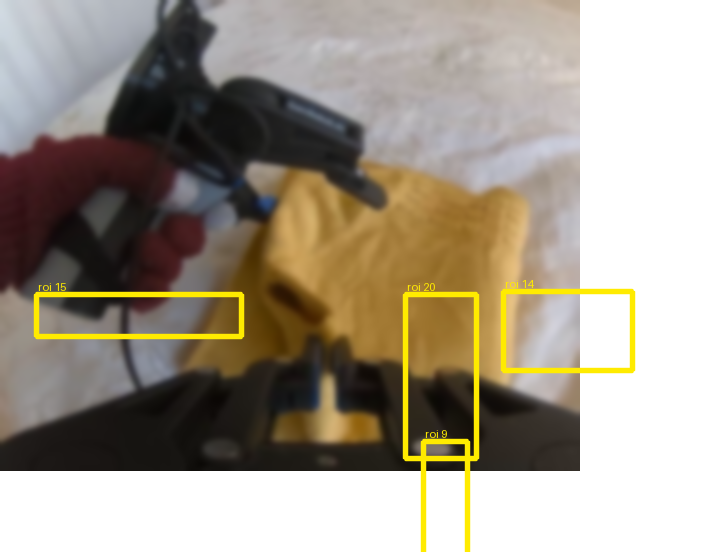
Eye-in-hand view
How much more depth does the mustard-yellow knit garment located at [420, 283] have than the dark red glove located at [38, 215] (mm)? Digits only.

84

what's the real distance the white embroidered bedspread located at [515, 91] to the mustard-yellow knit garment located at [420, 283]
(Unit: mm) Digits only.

320

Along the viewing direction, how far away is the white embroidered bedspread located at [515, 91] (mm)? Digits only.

355

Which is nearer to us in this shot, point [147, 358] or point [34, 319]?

point [147, 358]

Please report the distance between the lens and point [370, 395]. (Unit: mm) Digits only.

92

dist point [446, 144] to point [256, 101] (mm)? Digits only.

236

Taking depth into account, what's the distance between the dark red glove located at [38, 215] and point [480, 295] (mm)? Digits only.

246

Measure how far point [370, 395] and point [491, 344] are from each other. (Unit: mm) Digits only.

124

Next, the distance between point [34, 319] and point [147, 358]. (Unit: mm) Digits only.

184

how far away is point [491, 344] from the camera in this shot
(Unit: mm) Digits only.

173

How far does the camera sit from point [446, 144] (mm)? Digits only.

325

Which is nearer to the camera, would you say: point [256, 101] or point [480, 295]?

point [256, 101]

